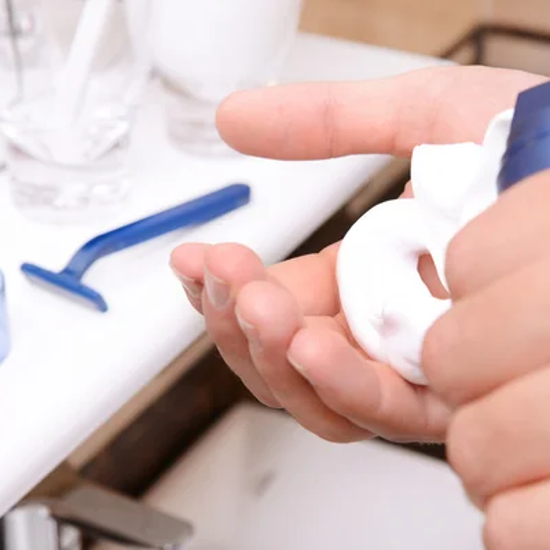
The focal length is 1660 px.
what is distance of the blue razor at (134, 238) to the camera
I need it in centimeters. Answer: Roughly 66.3cm.
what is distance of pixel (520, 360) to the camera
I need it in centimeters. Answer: Roughly 45.0cm.
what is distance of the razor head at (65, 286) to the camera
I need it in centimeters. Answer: Roughly 63.3cm.
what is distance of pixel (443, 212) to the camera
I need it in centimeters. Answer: Roughly 55.5cm.
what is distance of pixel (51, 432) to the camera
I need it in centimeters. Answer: Roughly 57.6cm.
